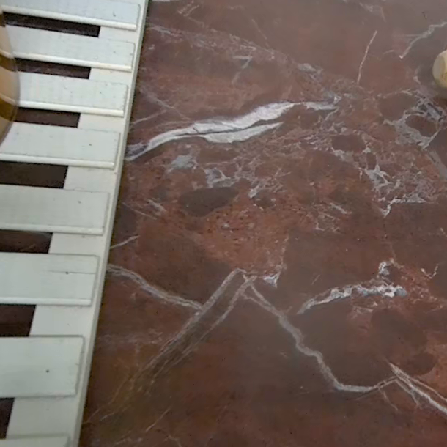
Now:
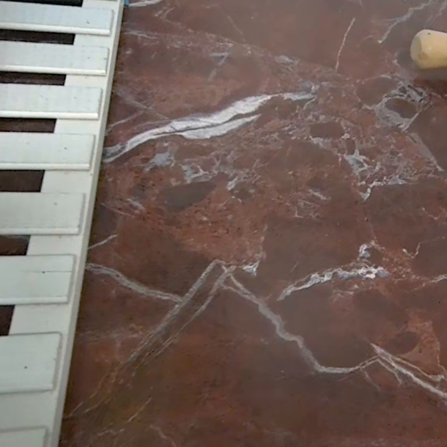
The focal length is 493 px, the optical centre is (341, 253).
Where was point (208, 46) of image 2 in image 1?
[231, 48]
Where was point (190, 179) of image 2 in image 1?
[212, 183]
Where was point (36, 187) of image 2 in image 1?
[59, 182]
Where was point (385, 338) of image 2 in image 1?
[403, 359]
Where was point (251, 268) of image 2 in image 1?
[272, 279]
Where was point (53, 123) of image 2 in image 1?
[77, 117]
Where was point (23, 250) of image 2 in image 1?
[44, 248]
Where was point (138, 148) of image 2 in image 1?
[159, 148]
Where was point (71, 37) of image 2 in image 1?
[96, 29]
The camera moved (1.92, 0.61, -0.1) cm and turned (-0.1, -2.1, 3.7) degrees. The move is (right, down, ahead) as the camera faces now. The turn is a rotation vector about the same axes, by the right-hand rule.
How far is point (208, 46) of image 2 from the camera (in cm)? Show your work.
In image 1: (231, 48)
Lens distortion: small, but non-square pixels can throw off triangulation
Depth ≈ 30.7 cm
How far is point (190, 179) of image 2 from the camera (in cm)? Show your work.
In image 1: (212, 183)
Lens distortion: small
Corrected for the turn = (212, 183) rotated by (0.1, 2.1, -3.7) degrees = (227, 191)
Shift in x = 227 - 190 = 37 px
Pixels from centre = 227 - 341 = -114 px
Depth = (focal length × move right - pixels from centre × move ahead) / shift = (493 × 1.92 - (-114) × (-0.1)) / 37 = (946.56 - 11.4) / 37 = 935.16 / 37 = 25.3 cm
